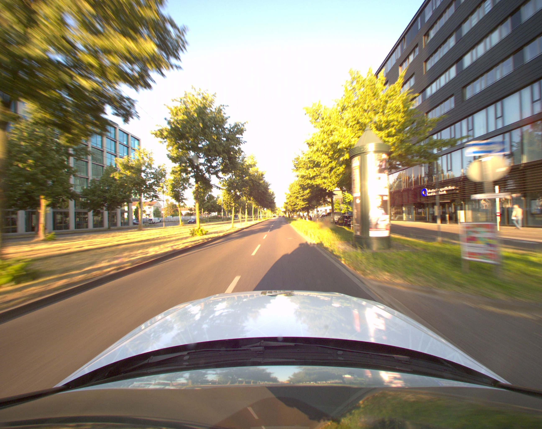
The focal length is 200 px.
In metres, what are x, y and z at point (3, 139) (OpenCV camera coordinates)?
(-5.69, -1.53, 4.24)

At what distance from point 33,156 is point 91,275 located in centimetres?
1597

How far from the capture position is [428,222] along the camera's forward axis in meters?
26.4

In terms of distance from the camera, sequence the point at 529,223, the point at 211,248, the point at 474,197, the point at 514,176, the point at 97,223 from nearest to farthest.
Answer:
the point at 211,248 < the point at 529,223 < the point at 514,176 < the point at 474,197 < the point at 97,223

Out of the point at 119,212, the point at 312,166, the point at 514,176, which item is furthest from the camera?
the point at 119,212

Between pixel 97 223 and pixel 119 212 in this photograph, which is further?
pixel 119 212

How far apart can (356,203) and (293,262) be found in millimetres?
4294

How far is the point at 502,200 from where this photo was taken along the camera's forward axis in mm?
17968

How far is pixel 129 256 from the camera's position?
710cm

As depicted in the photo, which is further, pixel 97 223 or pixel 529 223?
pixel 97 223

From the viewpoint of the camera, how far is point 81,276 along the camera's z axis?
4.60m

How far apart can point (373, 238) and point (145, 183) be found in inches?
1088

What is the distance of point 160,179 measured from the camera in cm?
2582

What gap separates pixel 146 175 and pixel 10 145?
22.6 metres

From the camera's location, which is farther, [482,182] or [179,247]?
[482,182]

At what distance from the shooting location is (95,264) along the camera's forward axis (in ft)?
19.1

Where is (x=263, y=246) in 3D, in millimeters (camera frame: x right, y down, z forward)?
(-560, 1656, 10262)

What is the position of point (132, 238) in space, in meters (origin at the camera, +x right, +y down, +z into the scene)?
(-10.20, 1.79, 14.55)

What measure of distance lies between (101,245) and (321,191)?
70.3ft

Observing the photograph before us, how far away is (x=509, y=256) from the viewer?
6006mm

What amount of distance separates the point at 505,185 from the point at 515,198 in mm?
1262

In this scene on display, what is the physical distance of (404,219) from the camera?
104 ft

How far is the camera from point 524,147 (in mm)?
16109
